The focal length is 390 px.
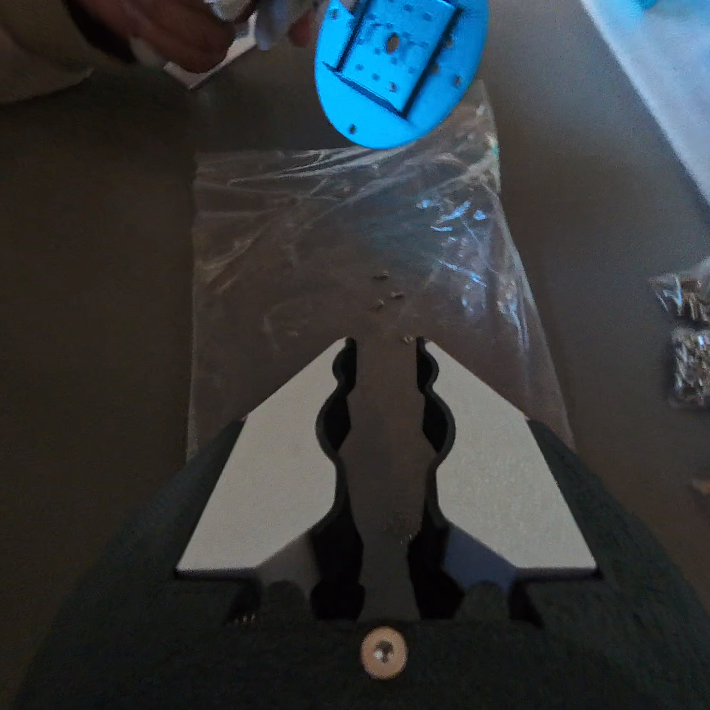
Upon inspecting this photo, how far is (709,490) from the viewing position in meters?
0.143

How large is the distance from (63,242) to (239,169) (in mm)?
112

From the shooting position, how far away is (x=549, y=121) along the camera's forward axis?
0.237 m

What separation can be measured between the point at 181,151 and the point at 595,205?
25.3cm

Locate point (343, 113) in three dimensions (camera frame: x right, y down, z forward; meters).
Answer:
(-0.004, -0.110, 0.191)

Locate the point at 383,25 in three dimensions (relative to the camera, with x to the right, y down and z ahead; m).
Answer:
(0.014, -0.139, 0.177)

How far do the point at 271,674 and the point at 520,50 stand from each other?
345 millimetres

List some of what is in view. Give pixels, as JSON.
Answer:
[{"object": "crinkled clear plastic bag", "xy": [354, 241]}]

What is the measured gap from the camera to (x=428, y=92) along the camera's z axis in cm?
17.0

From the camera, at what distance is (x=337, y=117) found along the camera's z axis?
0.193 m

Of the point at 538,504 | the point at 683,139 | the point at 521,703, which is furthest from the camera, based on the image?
the point at 683,139

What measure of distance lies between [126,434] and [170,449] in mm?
24

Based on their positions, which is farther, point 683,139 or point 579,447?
point 683,139

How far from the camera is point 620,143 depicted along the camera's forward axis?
22.3 cm

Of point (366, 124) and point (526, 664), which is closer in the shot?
point (526, 664)

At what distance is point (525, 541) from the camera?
0.204 ft

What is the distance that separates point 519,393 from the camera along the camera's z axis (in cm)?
17.5

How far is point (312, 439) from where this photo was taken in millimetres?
89
